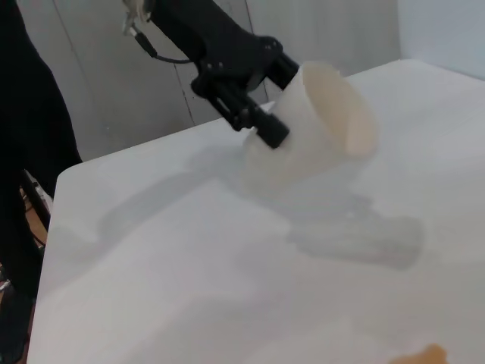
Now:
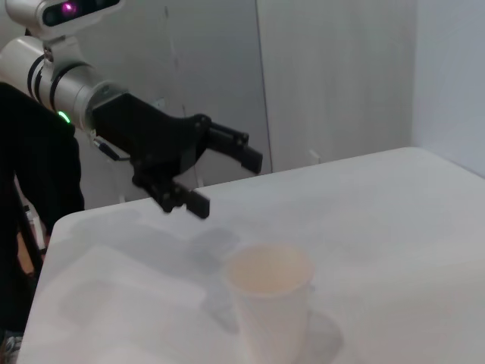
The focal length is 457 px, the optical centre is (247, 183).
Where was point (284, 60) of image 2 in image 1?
out of view
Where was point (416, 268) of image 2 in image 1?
[411, 169]
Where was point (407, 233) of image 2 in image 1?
[401, 140]
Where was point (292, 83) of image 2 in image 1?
[280, 21]
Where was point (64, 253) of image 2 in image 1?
[70, 202]
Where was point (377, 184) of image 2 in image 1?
[370, 100]
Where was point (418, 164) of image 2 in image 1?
[410, 75]
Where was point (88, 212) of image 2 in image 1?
[88, 164]
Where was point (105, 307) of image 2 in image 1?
[114, 242]
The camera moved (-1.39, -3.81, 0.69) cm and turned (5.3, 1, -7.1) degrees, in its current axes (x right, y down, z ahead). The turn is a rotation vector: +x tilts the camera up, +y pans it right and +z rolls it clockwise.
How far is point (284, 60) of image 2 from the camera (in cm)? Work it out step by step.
Match in image 1: out of view, so can't triangulate
Depth ≈ 158.4 cm
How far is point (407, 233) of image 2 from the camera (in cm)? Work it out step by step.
Match in image 1: (401, 140)
Lens distortion: small
With the camera's turn undone = (401, 140) rotated by (-5.3, -1, 7.1) degrees = (393, 201)
Disparity in y = 201 - 233 = -32 px
Pixels from centre = 201 - 183 = 18 px
Depth = (focal length · move down - pixels from centre · move ahead) / disparity = (457 · (-3.81) - 18 · 0.69) / (-32) = (-1741.17 - 12.42) / (-32) = -1753.59 / (-32) = 54.8 cm
